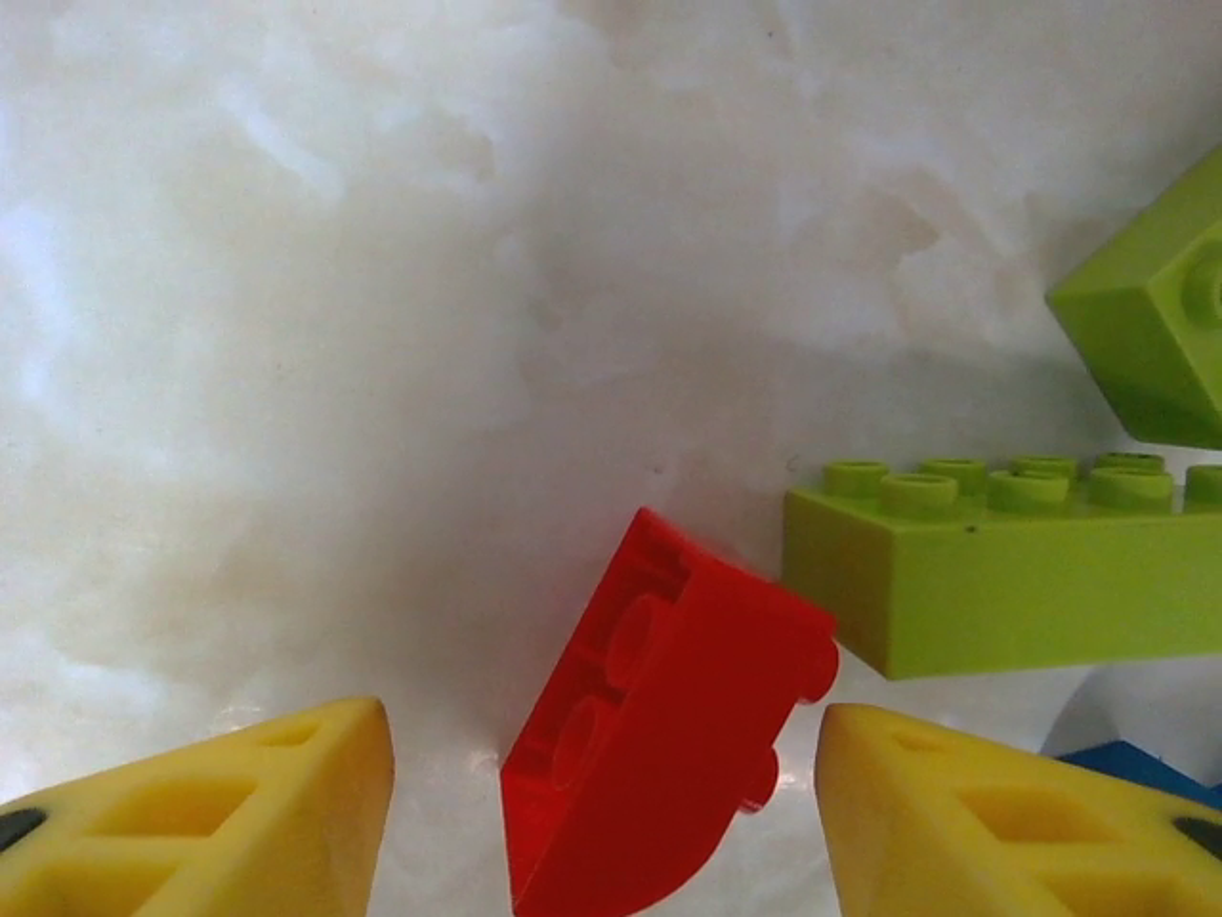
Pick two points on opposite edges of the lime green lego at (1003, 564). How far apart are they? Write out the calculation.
True size ≈ 2.5 cm
Endpoints: (1000, 470), (1007, 669)
Apparent size = √((1007 - 1000)² + (669 - 470)²) = 199 px
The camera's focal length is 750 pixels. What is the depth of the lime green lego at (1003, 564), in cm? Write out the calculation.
Distance = focal length · true size / apparent size = 750 · 2.5 / 199 = 9.4 cm
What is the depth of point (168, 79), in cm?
9.7
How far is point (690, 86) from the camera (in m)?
0.108
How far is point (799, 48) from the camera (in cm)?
11.0
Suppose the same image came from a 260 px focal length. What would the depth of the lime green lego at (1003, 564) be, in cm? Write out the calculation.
Distance = focal length · true size / apparent size = 260 · 2.5 / 199 = 3.3 cm
